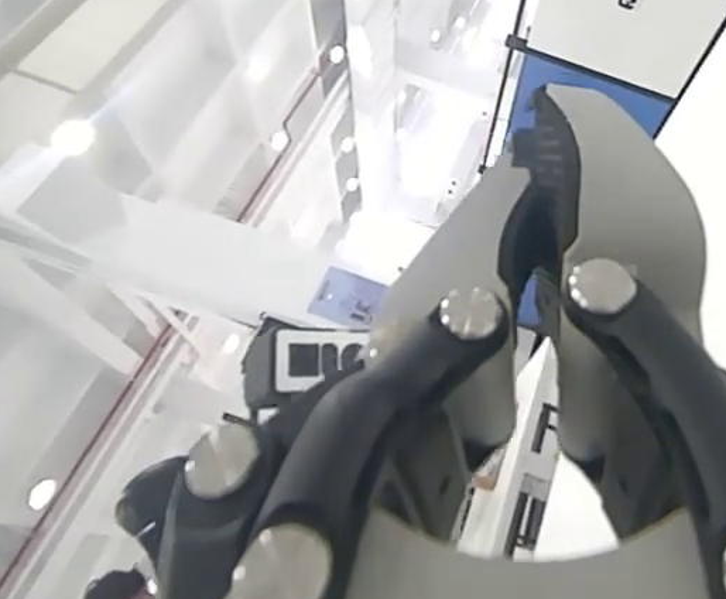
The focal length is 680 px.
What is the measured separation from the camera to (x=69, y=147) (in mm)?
5060

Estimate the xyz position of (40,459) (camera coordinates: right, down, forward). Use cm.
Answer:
(-243.9, 115.8, 653.9)

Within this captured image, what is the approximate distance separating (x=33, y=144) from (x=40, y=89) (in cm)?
38.7

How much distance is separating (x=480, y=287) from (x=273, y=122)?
6939mm

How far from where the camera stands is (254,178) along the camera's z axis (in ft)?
22.613

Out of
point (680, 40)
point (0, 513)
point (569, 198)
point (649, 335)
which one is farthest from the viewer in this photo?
point (0, 513)

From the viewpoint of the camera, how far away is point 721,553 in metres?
0.061

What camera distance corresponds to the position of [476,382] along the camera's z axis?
89 mm

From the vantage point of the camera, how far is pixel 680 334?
0.078 meters

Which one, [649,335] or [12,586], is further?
[12,586]

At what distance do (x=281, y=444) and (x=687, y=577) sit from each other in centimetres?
4.9

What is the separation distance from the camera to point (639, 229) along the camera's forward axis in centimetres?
9.2

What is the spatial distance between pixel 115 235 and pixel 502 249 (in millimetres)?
5306

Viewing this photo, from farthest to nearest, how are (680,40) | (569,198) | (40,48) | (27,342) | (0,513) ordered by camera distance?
(0,513), (27,342), (40,48), (680,40), (569,198)

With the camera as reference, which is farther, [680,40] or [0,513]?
[0,513]

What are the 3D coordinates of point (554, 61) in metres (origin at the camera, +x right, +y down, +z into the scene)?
(0.969, -1.198, 2.976)

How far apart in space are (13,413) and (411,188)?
386.1cm

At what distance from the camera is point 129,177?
569.9 centimetres

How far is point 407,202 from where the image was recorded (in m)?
7.285

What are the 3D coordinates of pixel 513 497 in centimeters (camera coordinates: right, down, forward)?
(36.6, 44.0, 155.7)

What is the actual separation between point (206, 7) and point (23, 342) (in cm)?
286.3

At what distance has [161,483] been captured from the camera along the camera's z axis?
72.56 inches

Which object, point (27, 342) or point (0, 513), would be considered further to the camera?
point (0, 513)
